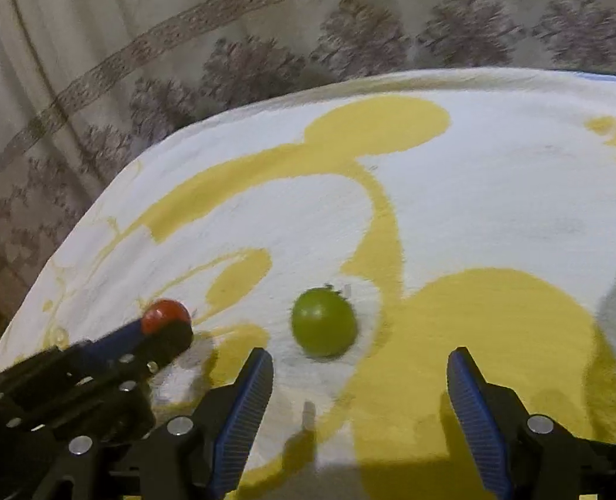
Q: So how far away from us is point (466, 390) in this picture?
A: 9.2 cm
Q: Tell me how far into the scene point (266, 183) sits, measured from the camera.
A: 32.3 cm
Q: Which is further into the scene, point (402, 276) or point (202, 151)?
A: point (202, 151)
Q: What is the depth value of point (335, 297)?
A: 18.0 cm
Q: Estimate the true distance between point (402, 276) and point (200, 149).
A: 32.3 cm
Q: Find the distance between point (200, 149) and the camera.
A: 42.5 cm
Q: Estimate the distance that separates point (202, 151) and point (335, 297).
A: 31.7 cm
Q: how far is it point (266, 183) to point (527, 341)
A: 25.0 cm
